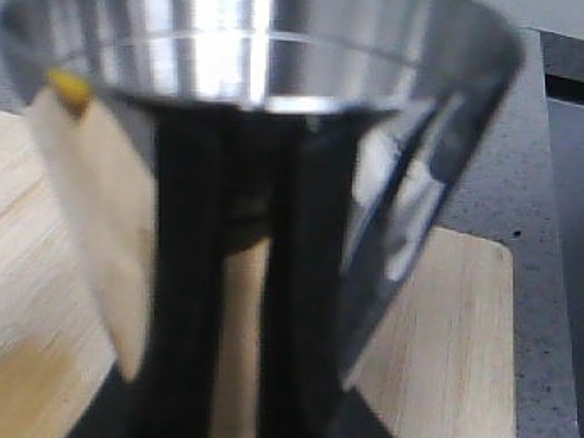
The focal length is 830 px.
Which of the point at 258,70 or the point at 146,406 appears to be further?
the point at 258,70

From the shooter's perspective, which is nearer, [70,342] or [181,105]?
[181,105]

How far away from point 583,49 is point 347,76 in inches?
28.33

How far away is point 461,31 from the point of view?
119 millimetres

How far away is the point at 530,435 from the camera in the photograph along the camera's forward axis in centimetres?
30.8

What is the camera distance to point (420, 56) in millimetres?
118

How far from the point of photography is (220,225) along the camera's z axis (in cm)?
6.5

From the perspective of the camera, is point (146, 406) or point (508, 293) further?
point (508, 293)

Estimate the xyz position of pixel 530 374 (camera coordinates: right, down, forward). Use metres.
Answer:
(0.092, 0.060, 0.338)

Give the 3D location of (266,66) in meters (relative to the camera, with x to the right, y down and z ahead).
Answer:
(-0.004, -0.022, 0.121)

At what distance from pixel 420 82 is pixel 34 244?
0.777ft

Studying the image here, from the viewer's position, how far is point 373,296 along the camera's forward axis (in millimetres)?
78

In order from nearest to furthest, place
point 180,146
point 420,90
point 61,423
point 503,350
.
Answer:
point 180,146 → point 420,90 → point 61,423 → point 503,350

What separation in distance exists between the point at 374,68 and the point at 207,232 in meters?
0.06

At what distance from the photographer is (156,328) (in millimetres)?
73

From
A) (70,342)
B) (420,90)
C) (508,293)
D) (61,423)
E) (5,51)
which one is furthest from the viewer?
(508,293)

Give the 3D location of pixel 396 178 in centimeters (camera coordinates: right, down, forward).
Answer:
(0.9, -0.3, 7.0)

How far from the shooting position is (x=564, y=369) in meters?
0.34

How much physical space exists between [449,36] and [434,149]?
0.168ft

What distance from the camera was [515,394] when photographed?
12.80 inches

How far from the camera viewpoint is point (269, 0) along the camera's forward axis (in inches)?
4.75

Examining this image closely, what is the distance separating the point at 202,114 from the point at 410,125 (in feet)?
0.06

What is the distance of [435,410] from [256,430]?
0.710 feet
